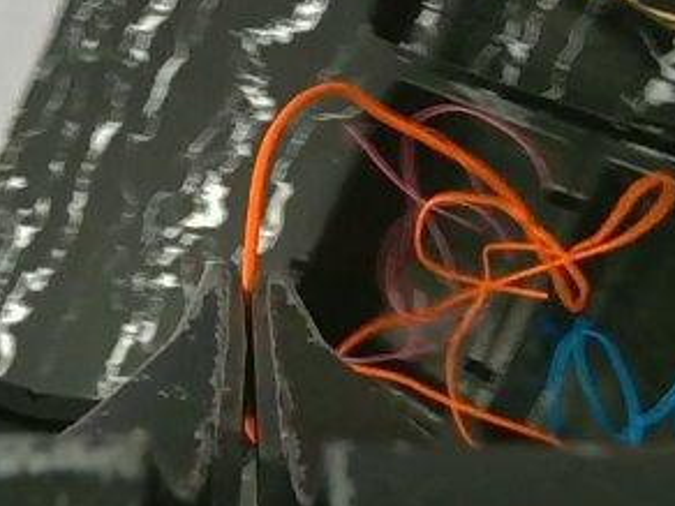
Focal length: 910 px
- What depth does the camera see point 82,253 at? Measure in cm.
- Estimated at 68.3 centimeters.
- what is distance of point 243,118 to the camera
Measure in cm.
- 62.7 centimeters.
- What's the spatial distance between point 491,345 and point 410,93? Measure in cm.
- Roughly 14.2 centimeters.
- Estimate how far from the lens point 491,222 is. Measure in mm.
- Around 520 millimeters.
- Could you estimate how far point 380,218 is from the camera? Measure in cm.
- Maybe 53.2 centimeters.
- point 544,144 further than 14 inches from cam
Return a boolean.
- True
